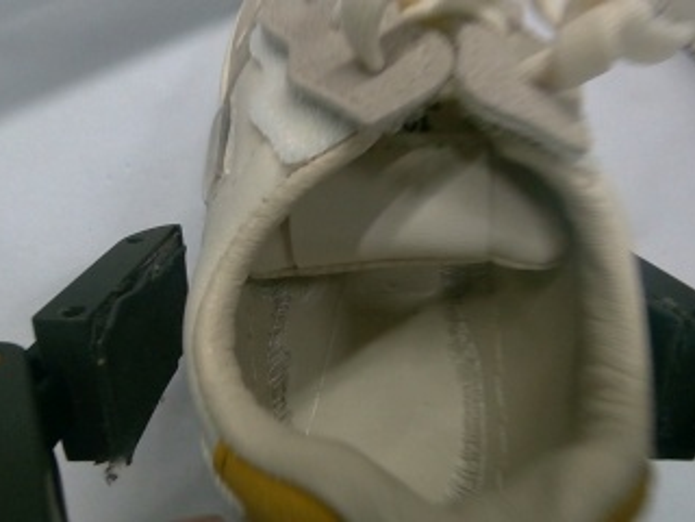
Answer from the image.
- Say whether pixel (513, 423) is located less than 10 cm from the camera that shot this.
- yep
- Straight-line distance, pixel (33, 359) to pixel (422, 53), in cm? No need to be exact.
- 7 cm
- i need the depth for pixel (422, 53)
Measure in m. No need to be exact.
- 0.06 m
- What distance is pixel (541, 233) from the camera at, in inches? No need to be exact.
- 3 in
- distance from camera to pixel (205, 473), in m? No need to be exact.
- 0.10 m
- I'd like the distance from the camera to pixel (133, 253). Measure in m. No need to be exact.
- 0.09 m
